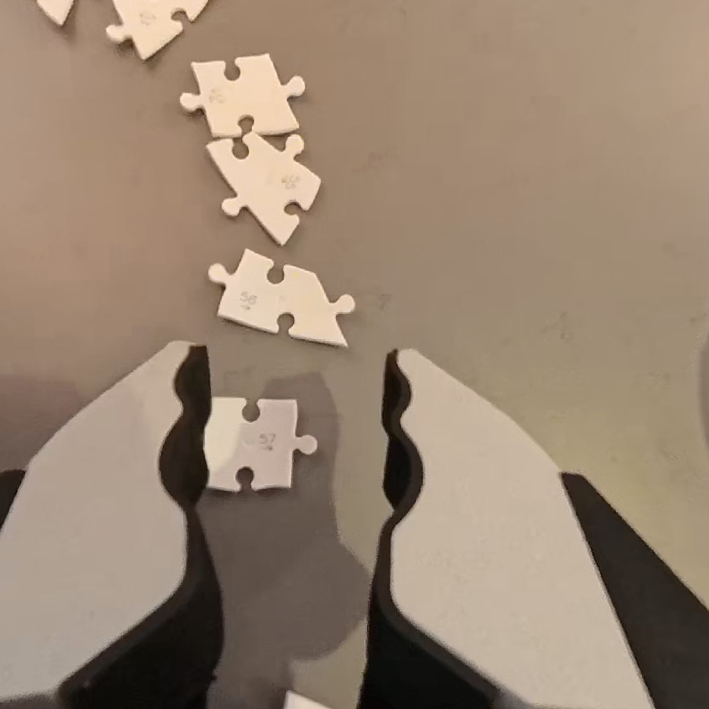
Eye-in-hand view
* **3D dist point (517, 1) to point (141, 61) (mm):** 128
* **point (517, 1) z distance from camera (mm):** 222
* **point (259, 421) to point (6, 565) depth separation (mm):** 110
